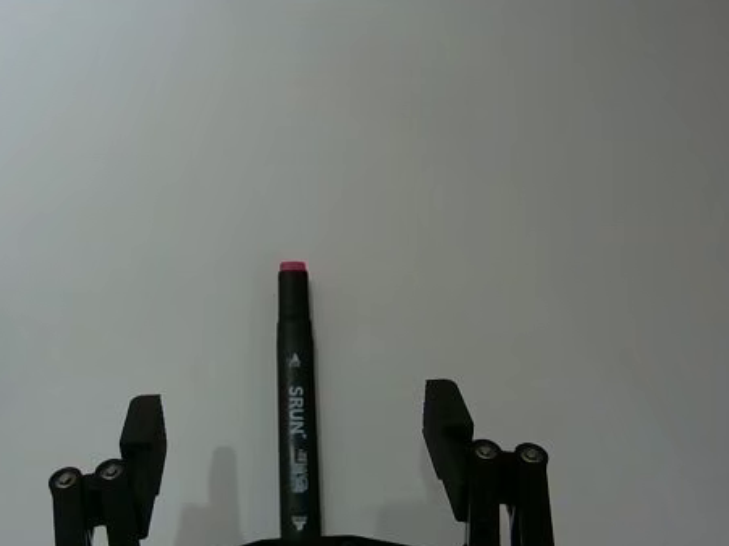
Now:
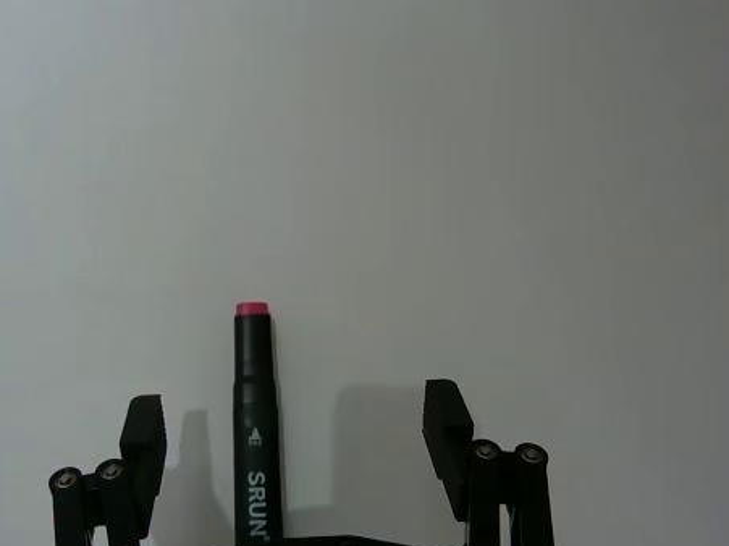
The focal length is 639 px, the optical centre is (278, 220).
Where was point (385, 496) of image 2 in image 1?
[404, 421]
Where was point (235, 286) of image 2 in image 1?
[278, 257]
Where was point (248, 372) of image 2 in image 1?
[289, 313]
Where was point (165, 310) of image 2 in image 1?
[222, 274]
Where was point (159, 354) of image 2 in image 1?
[217, 308]
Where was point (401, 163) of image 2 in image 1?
[416, 163]
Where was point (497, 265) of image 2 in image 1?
[497, 242]
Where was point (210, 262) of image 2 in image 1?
[258, 238]
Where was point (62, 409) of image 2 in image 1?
[139, 348]
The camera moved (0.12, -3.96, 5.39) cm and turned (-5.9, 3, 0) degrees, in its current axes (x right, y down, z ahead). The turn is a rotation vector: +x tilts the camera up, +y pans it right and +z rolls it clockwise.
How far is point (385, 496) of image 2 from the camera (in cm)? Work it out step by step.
In image 1: (404, 421)
Lens distortion: small
Without the rotation = (404, 421) rotated by (5.9, -3, 0) degrees = (367, 349)
Shift in y = 349 - 496 = -147 px
Pixels from centre = 349 - 220 = 129 px
Depth = (focal length * move down - pixels from centre * move ahead) / shift = (639 * (-3.96) - 129 * 5.39) / (-147) = (-2530.44 - 695.31) / (-147) = -3225.75 / (-147) = 21.9 cm
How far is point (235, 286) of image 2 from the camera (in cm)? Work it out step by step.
In image 1: (278, 257)
Lens distortion: small
Without the rotation = (278, 257) rotated by (5.9, -3, 0) degrees = (244, 191)
Shift in y = 191 - 286 = -95 px
Pixels from centre = 191 - 220 = -29 px
Depth = (focal length * move down - pixels from centre * move ahead) / shift = (639 * (-3.96) - (-29) * 5.39) / (-95) = (-2530.44 - (-156.31)) / (-95) = -2374.13 / (-95) = 25.0 cm
